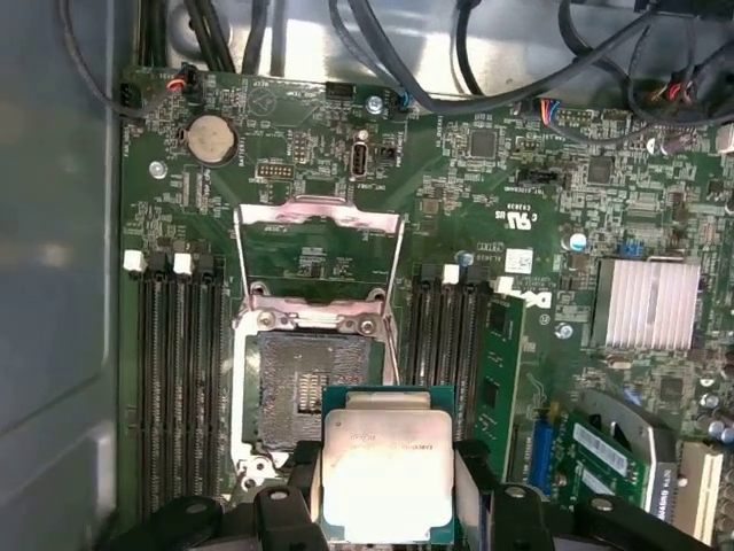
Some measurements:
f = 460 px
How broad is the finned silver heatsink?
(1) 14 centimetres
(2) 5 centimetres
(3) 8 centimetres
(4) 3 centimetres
2
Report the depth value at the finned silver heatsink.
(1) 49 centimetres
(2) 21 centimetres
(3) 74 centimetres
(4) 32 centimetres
2
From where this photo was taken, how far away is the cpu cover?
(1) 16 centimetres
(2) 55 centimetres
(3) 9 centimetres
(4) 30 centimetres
1
